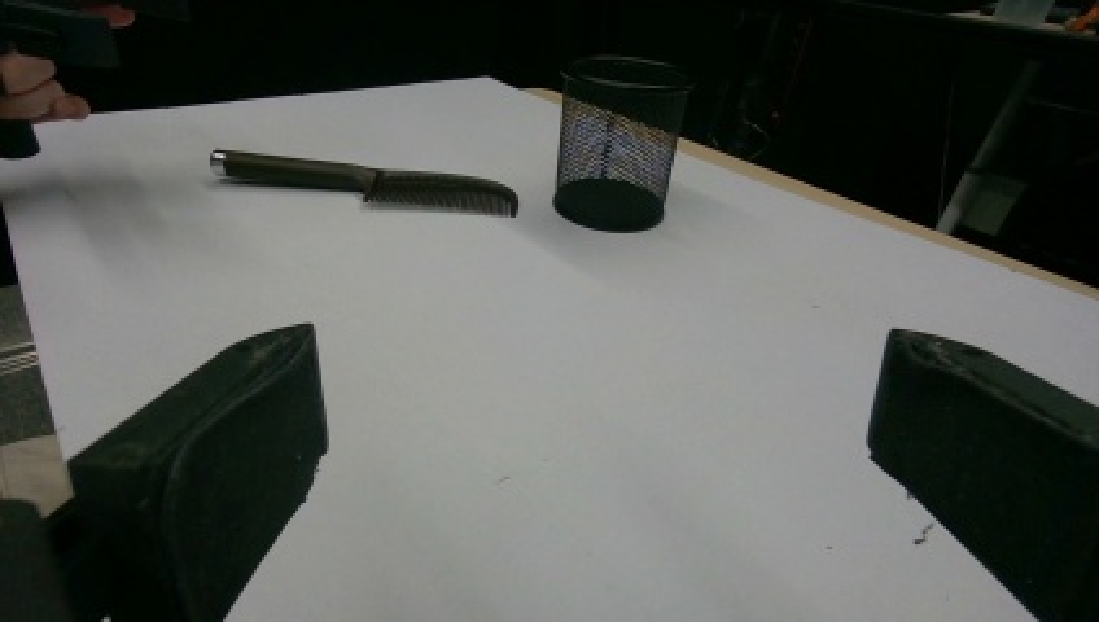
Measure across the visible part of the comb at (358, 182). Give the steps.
Actual size ~ 21.5 cm
Edge pixels: (212, 167), (516, 200)
Apparent size = sqrt((516 - 212)**2 + (200 - 167)**2) = 306 px
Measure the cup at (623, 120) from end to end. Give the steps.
Actual size ~ 12.1 cm
Edge pixels: (614, 232), (628, 59)
Apparent size = sqrt((628 - 614)**2 + (232 - 59)**2) = 174 px
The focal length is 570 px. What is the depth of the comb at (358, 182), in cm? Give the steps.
Distance from the camera = focal length * actual size / apparent size = 570 * 21.5 / 306 = 40.0 cm
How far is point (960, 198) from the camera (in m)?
1.452
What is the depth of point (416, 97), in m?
0.629
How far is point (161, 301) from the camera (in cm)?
28.5
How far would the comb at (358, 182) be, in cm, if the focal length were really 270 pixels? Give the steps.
Distance from the camera = focal length * actual size / apparent size = 270 * 21.5 / 306 = 19.0 cm
